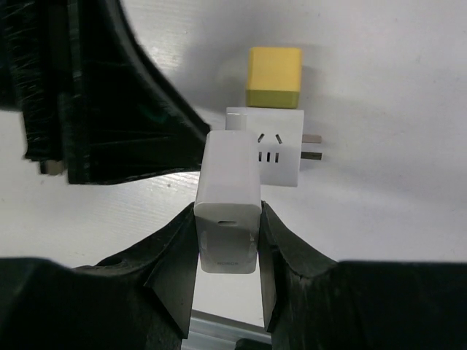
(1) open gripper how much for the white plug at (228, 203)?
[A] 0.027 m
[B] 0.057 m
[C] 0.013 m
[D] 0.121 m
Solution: [A] 0.027 m
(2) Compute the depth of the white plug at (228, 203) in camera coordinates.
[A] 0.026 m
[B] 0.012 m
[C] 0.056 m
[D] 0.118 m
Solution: [D] 0.118 m
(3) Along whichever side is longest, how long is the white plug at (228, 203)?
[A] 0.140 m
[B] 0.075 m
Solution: [B] 0.075 m
